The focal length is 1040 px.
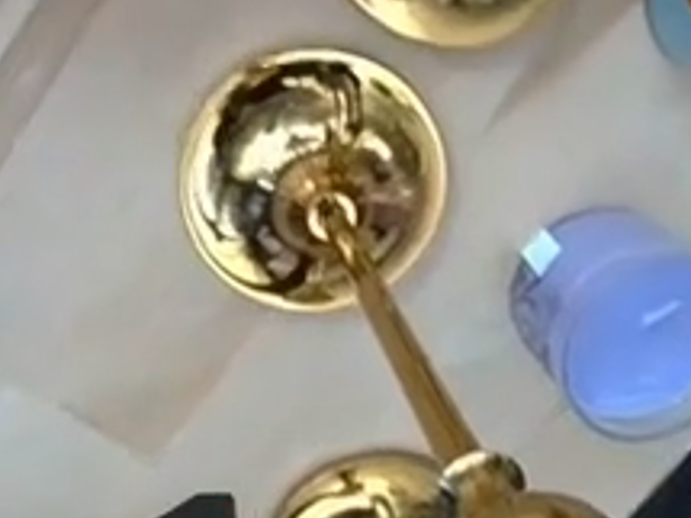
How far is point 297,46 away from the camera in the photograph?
0.852 feet

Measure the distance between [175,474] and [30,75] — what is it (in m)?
0.115

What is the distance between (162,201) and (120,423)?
0.064 metres

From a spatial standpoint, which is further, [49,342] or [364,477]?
[364,477]

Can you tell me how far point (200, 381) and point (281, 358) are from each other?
0.023 metres

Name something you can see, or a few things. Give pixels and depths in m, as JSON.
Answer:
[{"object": "candle stick holders", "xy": [319, 188], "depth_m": 0.262}]

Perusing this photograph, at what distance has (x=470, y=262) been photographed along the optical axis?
288 millimetres

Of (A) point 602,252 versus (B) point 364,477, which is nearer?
(A) point 602,252

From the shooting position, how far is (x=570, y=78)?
10.81 inches

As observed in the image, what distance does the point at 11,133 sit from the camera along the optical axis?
255 millimetres

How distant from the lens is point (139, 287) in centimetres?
27.4

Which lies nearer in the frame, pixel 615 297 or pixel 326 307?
pixel 615 297

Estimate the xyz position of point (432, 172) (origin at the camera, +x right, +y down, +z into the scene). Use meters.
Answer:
(0.023, -0.022, 0.273)

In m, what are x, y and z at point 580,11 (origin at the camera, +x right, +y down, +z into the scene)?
(0.060, -0.062, 0.269)

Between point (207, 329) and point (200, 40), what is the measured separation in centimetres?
7.5

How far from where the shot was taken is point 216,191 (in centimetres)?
26.5

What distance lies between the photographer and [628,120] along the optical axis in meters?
0.281

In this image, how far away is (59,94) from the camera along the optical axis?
0.254 m
